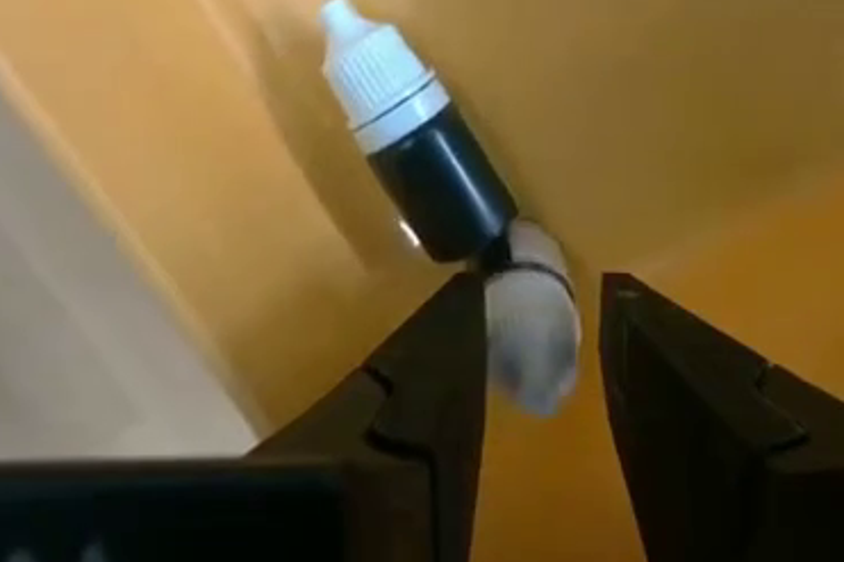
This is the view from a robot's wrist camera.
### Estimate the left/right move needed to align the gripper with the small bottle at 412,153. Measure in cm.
left by 2.1 centimeters

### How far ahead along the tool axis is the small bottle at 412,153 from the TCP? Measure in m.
0.021 meters

